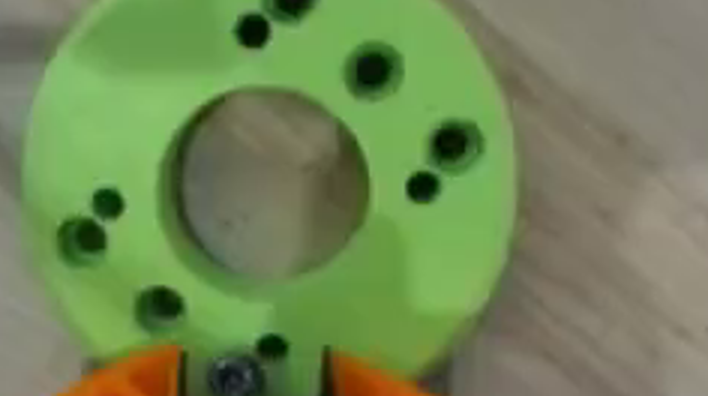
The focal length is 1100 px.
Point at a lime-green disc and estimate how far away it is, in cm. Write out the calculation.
Location: (256, 10)
Edges: (39, 88), (506, 253)
Size in the image = sqrt((506 - 39)^2 + (253 - 88)^2) = 495 px
True size: about 8.6 cm
Distance from the camera = focal length * true size / size in the image = 1100 * 8.6 / 495 = 19.1 cm
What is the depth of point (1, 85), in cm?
20.7
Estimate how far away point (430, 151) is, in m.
0.188
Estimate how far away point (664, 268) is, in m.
0.205
